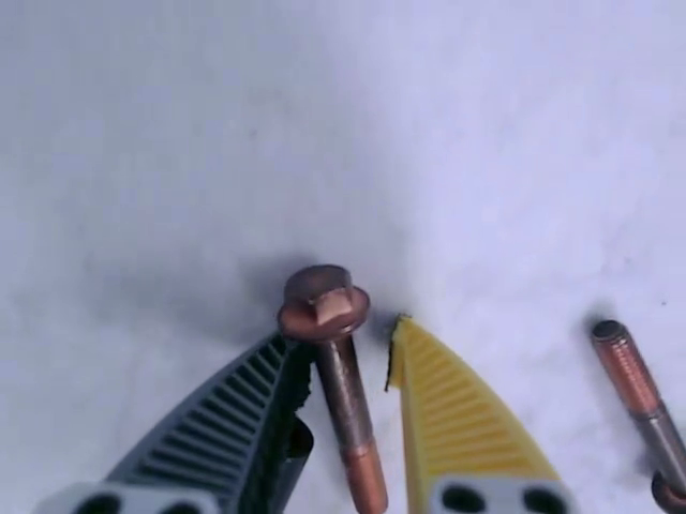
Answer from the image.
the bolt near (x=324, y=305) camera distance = 4 in
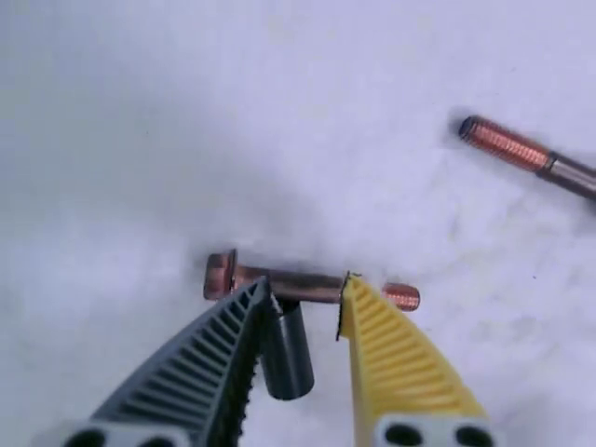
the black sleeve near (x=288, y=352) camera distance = 6 in
